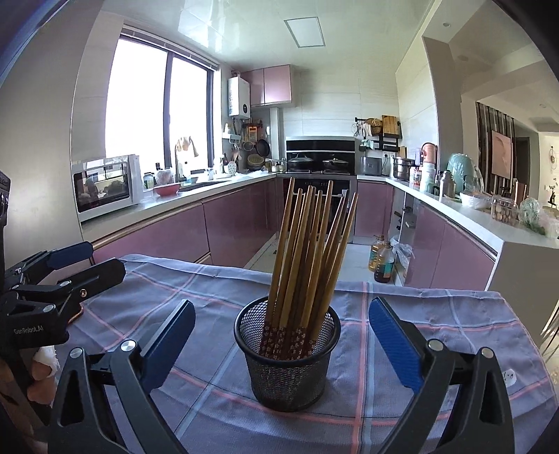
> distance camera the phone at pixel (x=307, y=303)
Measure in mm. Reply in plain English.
This photo doesn't show any phone.
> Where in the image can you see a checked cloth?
(x=215, y=394)
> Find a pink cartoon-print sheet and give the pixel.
I'd need a view that shows the pink cartoon-print sheet, and this one doesn't.
